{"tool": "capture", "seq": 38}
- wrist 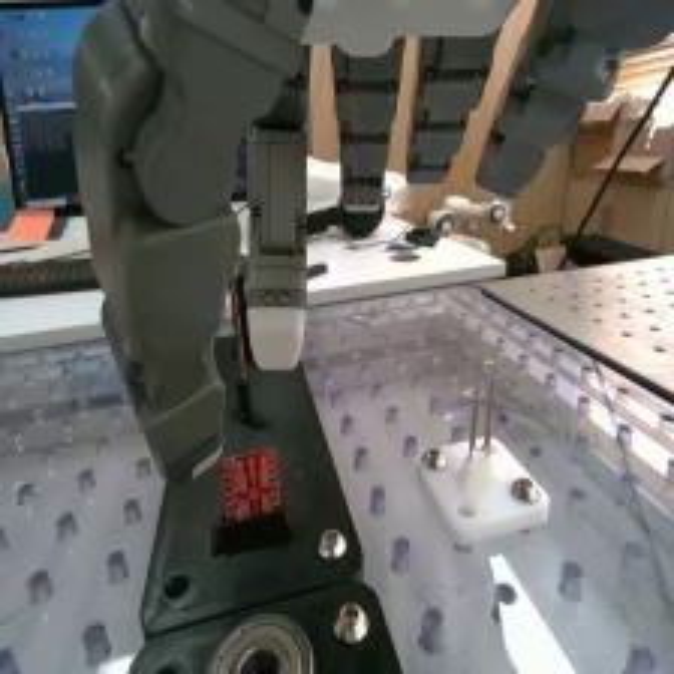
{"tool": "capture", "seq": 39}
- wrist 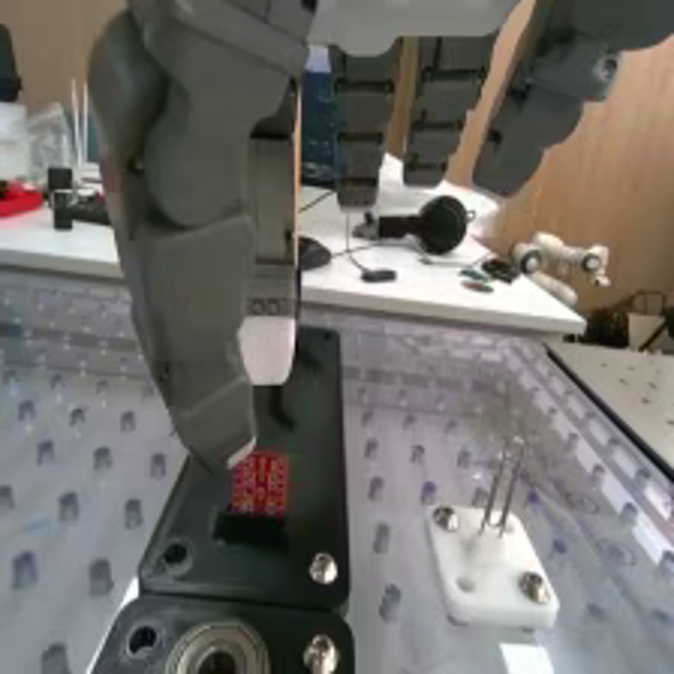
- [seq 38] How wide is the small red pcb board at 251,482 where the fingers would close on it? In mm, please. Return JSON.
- {"estimate_mm": 18}
